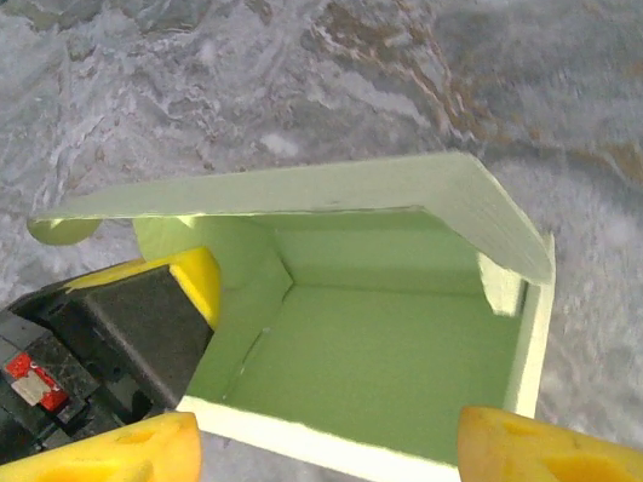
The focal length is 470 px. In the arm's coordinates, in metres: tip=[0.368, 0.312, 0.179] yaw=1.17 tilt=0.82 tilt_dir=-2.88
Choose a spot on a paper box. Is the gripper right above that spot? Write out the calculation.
Paper box: pixel (388, 283)
Spot straight below the gripper: (512, 373)
Error right in the picture ≈ -0.054 m
Error up in the picture ≈ 0.046 m
Picture right, in the arm's axes = (cos(yaw), sin(yaw)) = (cos(1.17), sin(1.17)) = (0.390, 0.921)
Picture up, in the arm's axes = (-sin(yaw), cos(yaw)) = (-0.921, 0.390)
Move = error right * picture right + error up * picture up = -0.054 * (0.390, 0.921) + 0.046 * (-0.921, 0.390) = (-0.063, -0.032) m
New position = tip + move = (0.368, 0.312) + (-0.063, -0.032) = (0.305, 0.280) m
Length of the move = sqrt((-0.063)^2 + (-0.032)^2) = 0.071 m
Lined up (within 0.02 m)? 0.071 >= 0.02, so no
